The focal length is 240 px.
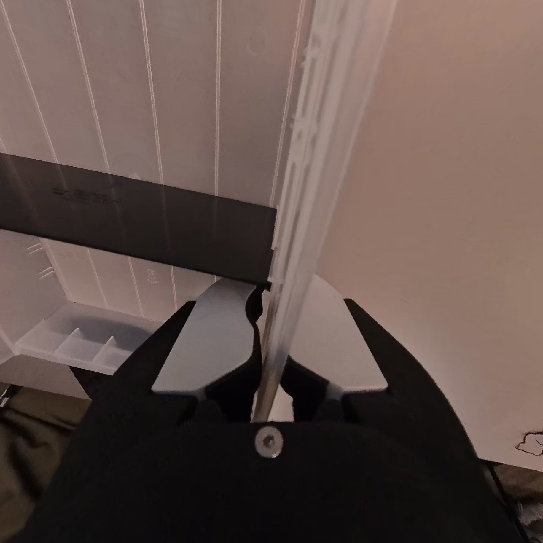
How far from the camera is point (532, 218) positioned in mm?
131

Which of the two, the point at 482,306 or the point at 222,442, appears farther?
the point at 482,306

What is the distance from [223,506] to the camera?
0.134ft

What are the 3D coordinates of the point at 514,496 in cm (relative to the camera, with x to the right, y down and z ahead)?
(174.8, 162.8, 167.9)

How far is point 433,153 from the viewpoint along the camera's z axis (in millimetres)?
122

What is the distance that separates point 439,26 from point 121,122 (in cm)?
15.6

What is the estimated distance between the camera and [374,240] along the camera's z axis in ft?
0.500

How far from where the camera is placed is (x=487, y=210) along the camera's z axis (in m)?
0.132

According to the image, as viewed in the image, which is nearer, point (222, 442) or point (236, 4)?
point (222, 442)

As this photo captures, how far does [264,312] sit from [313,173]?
0.310ft

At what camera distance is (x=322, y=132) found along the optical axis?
0.084 m

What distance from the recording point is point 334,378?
6.6cm

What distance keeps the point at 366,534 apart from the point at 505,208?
6.49 inches

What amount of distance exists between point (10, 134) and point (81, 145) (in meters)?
0.047

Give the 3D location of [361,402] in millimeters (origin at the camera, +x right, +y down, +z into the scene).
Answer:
(23, 34, 60)

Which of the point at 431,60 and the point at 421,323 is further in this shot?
the point at 421,323

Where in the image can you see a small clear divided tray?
[71, 345]

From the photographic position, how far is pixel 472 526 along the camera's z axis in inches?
1.51
